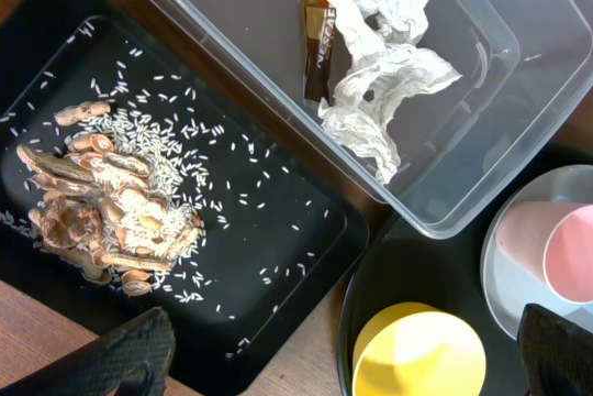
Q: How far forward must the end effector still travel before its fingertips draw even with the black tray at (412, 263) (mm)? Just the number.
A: 203
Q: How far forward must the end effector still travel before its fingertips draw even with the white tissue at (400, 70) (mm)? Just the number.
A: 235
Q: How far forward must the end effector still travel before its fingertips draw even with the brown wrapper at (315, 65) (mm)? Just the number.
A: 196
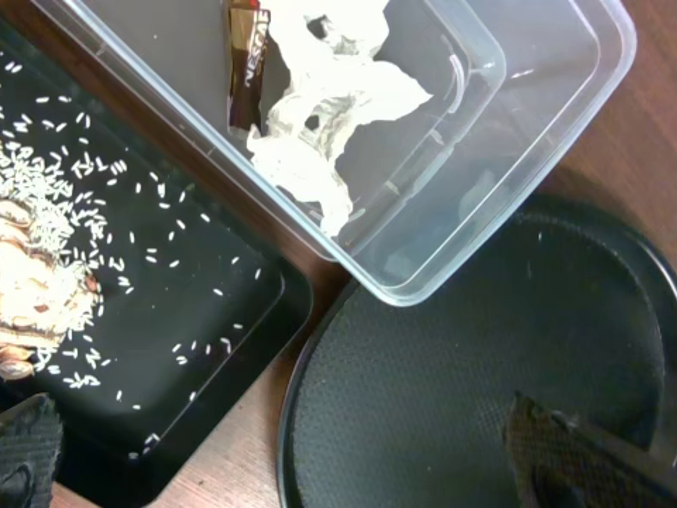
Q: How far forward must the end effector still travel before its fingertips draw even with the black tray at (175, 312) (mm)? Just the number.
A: 185
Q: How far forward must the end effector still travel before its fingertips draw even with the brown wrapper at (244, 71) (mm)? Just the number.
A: 199
